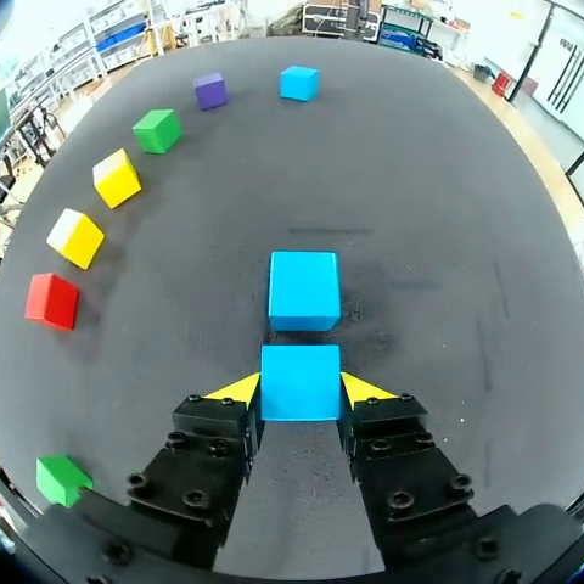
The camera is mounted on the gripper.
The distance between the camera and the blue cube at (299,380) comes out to 92 mm.
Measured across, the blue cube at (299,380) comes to 30 mm.
